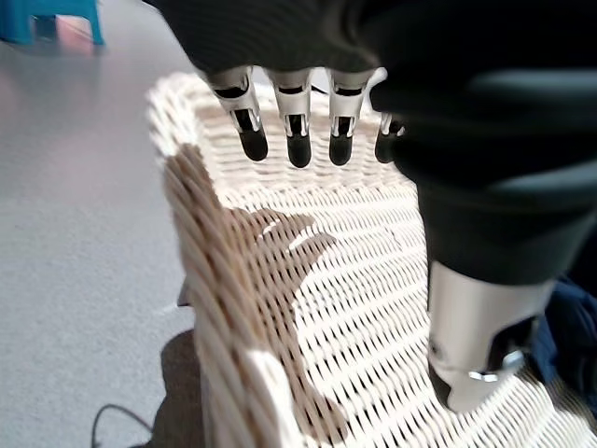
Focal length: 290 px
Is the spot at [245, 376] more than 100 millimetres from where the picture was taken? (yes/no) no
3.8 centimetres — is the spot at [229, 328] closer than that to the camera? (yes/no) no
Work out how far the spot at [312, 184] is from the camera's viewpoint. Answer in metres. 0.225 metres
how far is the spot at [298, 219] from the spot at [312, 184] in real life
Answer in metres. 0.041 metres
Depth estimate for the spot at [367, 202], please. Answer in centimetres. 24.0 centimetres
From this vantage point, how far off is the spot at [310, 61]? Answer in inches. 2.9 inches
